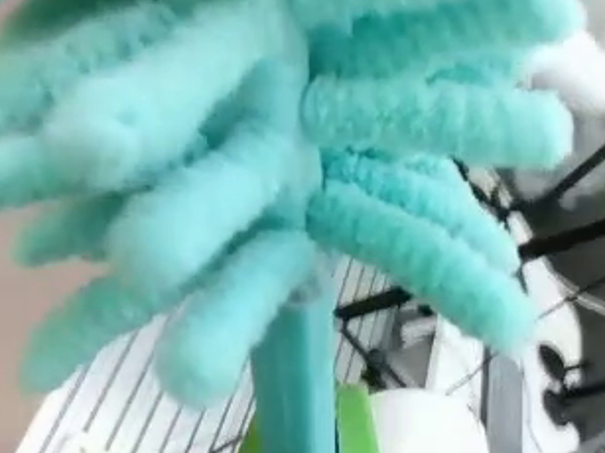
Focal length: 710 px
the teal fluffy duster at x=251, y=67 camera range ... 8.1cm
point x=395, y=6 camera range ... 8.0cm
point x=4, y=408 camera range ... 44.9cm
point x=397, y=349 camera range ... 110.8cm
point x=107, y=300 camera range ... 8.9cm
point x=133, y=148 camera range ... 6.7cm
